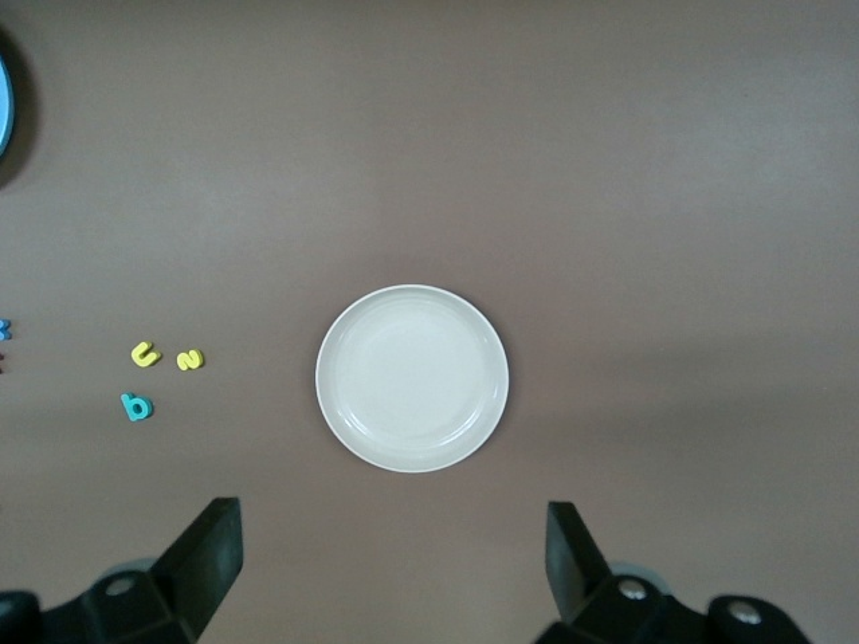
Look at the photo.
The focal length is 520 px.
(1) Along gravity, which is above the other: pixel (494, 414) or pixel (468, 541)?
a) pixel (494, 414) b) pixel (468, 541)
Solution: a
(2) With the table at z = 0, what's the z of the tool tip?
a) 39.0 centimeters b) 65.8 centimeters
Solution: a
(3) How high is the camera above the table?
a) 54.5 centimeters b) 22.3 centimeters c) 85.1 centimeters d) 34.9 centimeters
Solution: a
